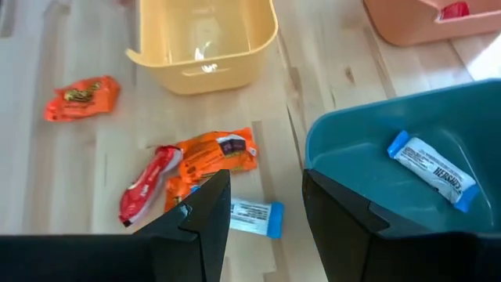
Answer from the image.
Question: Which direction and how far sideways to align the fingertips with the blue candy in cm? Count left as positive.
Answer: 0.8

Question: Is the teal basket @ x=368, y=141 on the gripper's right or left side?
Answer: right

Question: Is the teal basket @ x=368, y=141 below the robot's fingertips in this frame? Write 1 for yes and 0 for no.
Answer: 0

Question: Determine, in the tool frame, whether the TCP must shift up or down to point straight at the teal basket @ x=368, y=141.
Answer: down

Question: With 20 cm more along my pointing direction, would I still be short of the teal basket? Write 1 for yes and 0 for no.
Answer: 0

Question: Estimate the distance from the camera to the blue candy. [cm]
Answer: 24.2

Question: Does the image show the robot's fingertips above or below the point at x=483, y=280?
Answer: above

